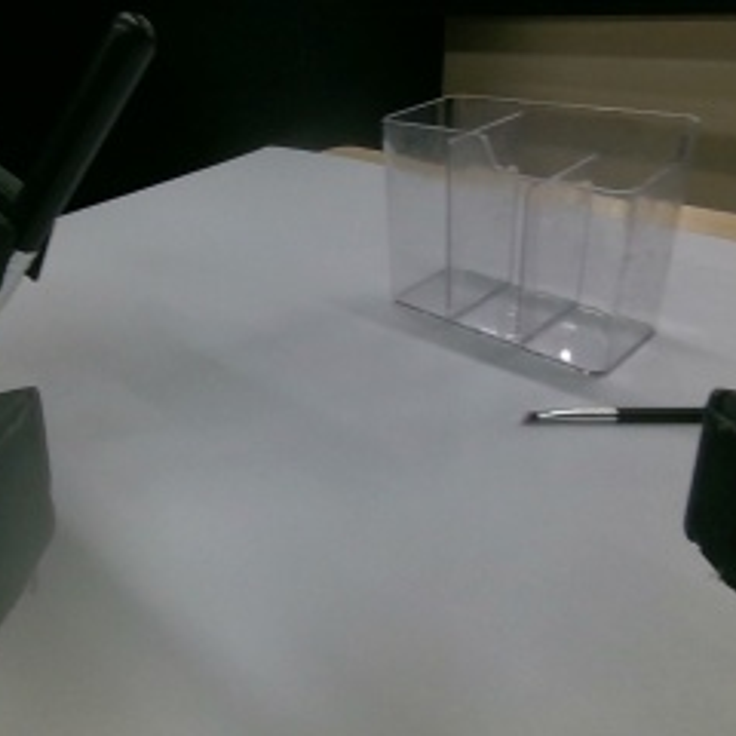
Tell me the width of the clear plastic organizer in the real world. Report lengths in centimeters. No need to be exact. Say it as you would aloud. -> Thirteen centimetres.
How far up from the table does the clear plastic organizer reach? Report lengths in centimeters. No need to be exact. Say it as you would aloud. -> Ten centimetres.
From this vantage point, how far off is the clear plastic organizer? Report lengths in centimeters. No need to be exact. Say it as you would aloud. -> Twenty-eight centimetres.
